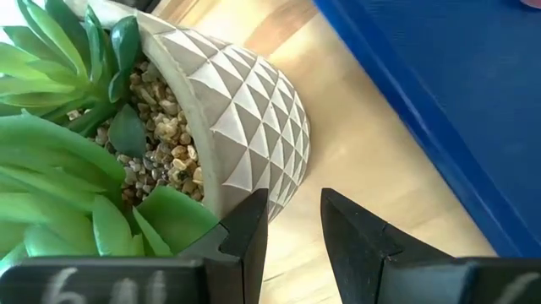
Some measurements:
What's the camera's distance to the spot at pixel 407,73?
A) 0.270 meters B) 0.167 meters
B)
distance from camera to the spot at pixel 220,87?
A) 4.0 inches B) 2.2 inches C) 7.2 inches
A)
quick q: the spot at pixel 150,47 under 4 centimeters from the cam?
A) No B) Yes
A)
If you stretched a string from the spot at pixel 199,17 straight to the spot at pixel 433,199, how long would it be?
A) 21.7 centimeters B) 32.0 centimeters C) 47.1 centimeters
A)
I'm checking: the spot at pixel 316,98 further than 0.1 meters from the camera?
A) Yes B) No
A)
